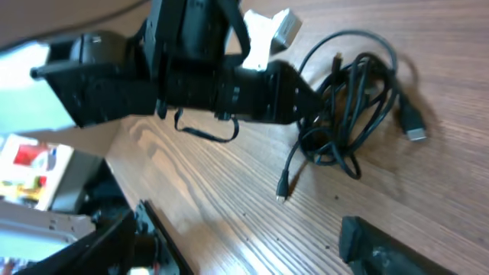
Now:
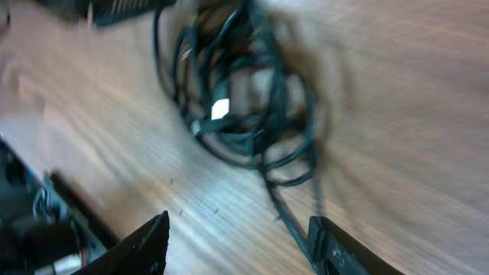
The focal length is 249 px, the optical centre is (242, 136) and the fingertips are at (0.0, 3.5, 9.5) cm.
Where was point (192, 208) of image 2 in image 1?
[256, 237]
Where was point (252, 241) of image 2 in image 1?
[303, 268]
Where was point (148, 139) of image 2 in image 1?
[232, 182]
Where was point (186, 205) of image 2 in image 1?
[252, 234]
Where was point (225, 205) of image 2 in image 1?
[285, 236]
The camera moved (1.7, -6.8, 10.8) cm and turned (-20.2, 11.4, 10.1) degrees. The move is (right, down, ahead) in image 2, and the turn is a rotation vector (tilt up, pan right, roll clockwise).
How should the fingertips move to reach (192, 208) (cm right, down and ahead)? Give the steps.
Match in image 1: (256, 237)
Lens distortion: small
With the camera's turn undone = (256, 237) rotated by (20.2, -11.4, -10.1) degrees = (216, 145)
Disparity in y = 145 - 208 = -63 px
Pixels from centre = 145 - 136 = 9 px
Depth = (focal length * move down - pixels from centre * move ahead) / disparity = (249 * (-6.8) - 9 * 10.8) / (-63) = (-1693.2 - 97.2) / (-63) = -1790.4 / (-63) = 28.4 cm
Right of the camera = (x - centre x) * depth / focal length = (192 - 242) * 28.4 / 249 = -5.7 cm
Down from the camera = (y - centre y) * depth / focal length = (208 - 136) * 28.4 / 249 = 8.2 cm
Offset = (right, down, depth) - fingertips = (-5.7, 8.2, 28.4) - (0.0, 3.5, 9.5) = (-5.7, 4.7, 18.9) cm
Between the fingers? no
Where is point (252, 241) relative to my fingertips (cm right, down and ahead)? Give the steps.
Match in image 1: (303, 268)
Lens distortion: small
With the camera's turn undone = (303, 268) rotated by (20.2, -11.4, -10.1) degrees = (261, 161)
Disparity in y = 161 - 241 = -80 px
Pixels from centre = 161 - 136 = 25 px
Depth = (focal length * move down - pixels from centre * move ahead) / disparity = (249 * (-6.8) - 25 * 10.8) / (-80) = (-1693.2 - 270) / (-80) = -1963.2 / (-80) = 24.5 cm
Right of the camera = (x - centre x) * depth / focal length = (252 - 242) * 24.5 / 249 = 1.0 cm
Down from the camera = (y - centre y) * depth / focal length = (241 - 136) * 24.5 / 249 = 10.3 cm
Offset = (right, down, depth) - fingertips = (1.0, 10.3, 24.5) - (0.0, 3.5, 9.5) = (1.0, 6.8, 15.0) cm
Between the fingers? no
